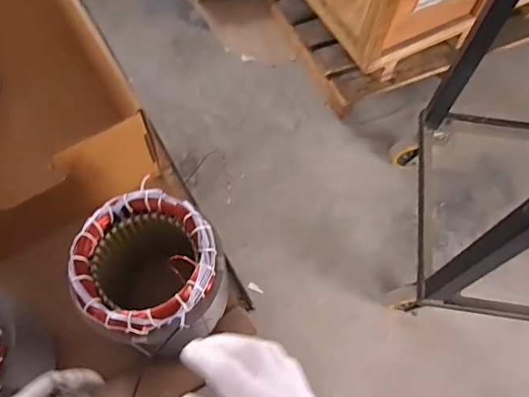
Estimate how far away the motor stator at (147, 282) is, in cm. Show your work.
Opposite edges: (149, 187), (150, 356)
True span ≈ 18.4 cm
Span in pixels = √((150 - 149)² + (356 - 187)²) = 169 px
Focal length ≈ 460 px
Depth = focal length × true span / span in pixels = 460 × 18.4 / 169 = 50.1 cm
